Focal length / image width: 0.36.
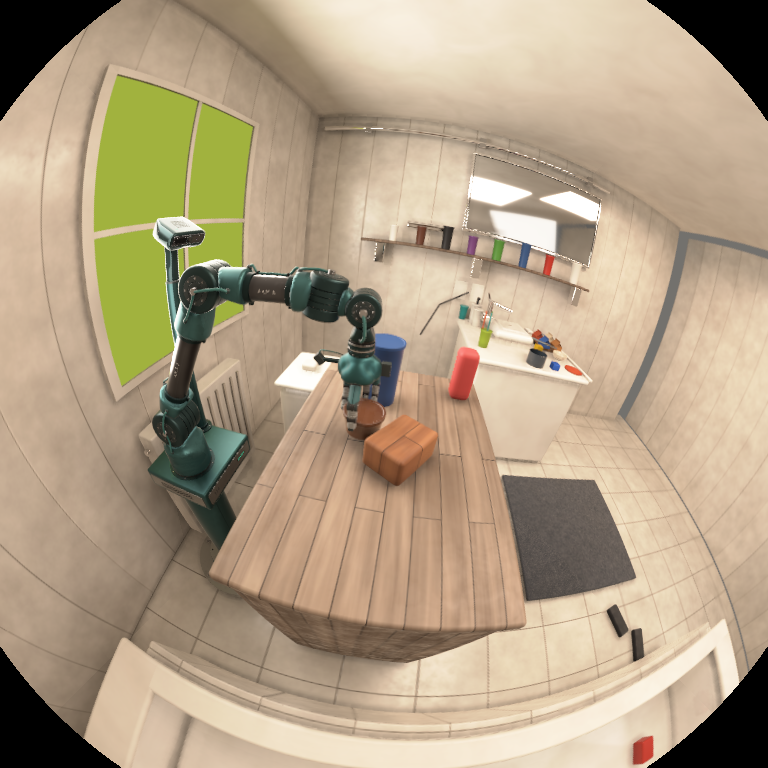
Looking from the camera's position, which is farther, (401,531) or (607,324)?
(607,324)

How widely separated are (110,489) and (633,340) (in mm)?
4479

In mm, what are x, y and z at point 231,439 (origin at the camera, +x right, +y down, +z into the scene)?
(-565, 206, 919)

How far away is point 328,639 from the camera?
548 mm

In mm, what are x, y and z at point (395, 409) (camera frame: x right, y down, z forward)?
(35, 78, 850)

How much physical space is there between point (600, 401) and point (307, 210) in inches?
155.26

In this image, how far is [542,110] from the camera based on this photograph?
1003mm

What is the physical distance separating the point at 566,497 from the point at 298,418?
83.21 inches

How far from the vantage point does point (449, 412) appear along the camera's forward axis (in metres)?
0.869

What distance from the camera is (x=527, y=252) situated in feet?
6.534

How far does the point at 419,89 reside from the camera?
114.8 centimetres

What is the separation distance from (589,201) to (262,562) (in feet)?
10.664

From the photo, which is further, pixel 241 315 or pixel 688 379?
pixel 688 379

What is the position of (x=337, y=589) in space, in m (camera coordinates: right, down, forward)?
(-0.077, 0.340, 0.373)

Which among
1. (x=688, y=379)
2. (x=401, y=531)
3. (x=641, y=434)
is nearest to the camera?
(x=401, y=531)

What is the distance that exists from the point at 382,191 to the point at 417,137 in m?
0.628

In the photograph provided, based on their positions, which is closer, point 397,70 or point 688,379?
point 397,70

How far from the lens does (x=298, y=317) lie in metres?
2.666

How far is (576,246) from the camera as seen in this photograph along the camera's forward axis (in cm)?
198.9

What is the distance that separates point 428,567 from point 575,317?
9.539 feet

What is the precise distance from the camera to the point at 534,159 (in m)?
1.656

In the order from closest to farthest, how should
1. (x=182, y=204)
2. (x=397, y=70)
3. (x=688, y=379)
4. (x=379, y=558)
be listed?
(x=379, y=558) < (x=182, y=204) < (x=397, y=70) < (x=688, y=379)

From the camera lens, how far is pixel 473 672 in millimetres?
769
